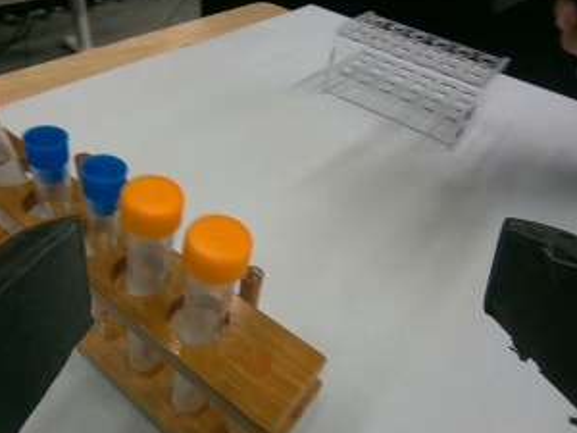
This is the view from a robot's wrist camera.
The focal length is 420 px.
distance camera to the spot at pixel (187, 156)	13.9in
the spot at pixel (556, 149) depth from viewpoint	18.3in
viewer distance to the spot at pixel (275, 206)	12.9in
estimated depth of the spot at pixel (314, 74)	20.1in
